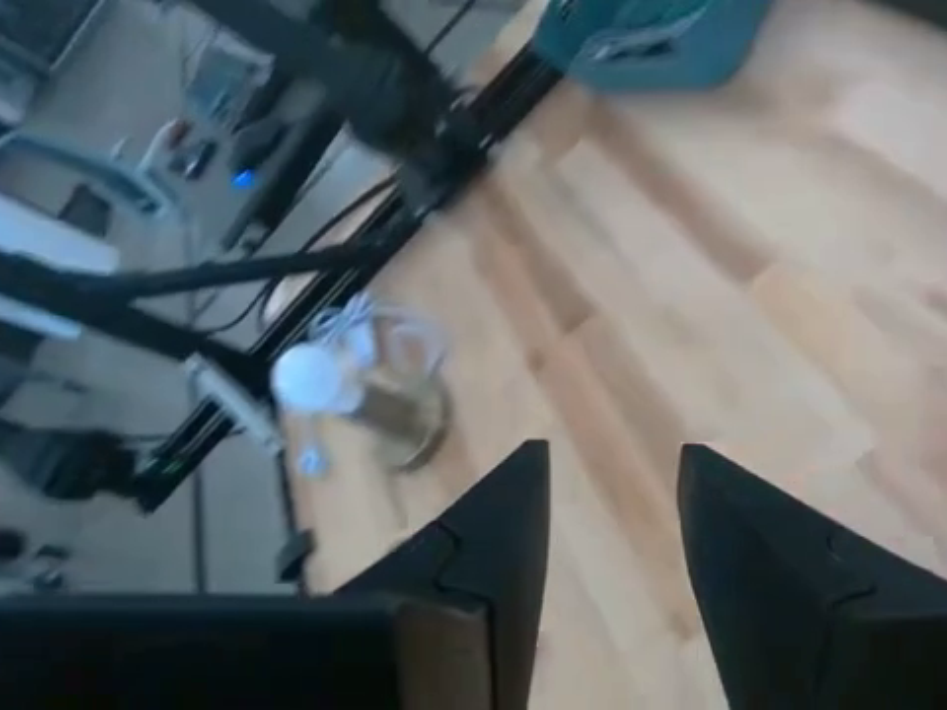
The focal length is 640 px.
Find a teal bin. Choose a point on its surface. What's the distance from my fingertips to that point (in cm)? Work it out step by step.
Where the fingertips would meet: at (618, 466), depth: about 10.9 cm
Teal bin: at (630, 46), depth: about 59.9 cm
Ahead = object depth - fingertip depth = 59.9 - 10.9 = 49.0 cm
Right of the fingertips: about 5.9 cm
Down from the fingertips: about -31.1 cm
Straight-line distance = sqrt(ahead^2 + right^2 + down^2) = sqrt(49.0^2 + 5.9^2 + (-31.1)^2) = 58.3 cm
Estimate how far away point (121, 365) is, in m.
3.344
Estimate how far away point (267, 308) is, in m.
0.890
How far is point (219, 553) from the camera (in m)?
2.290
